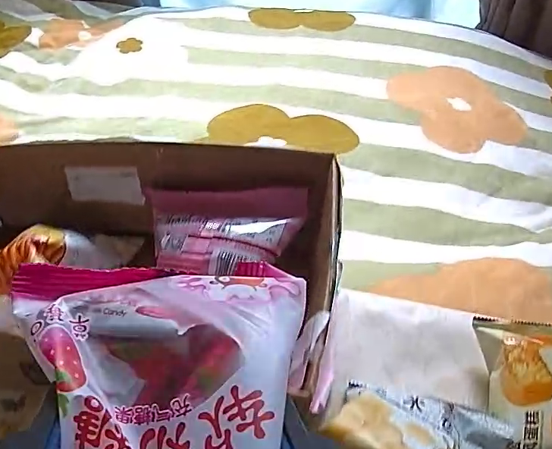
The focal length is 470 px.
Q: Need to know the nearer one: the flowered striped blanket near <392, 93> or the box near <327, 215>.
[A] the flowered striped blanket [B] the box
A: [B]
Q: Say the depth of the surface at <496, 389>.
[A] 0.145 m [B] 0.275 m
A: [B]
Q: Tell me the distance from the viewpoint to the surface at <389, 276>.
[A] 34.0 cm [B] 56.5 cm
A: [B]
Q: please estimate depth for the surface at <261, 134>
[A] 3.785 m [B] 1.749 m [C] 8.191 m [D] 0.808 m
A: [D]
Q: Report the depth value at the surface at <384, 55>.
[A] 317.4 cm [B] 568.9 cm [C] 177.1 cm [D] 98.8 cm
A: [D]
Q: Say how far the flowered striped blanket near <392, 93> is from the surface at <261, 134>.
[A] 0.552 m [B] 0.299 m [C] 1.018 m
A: [B]
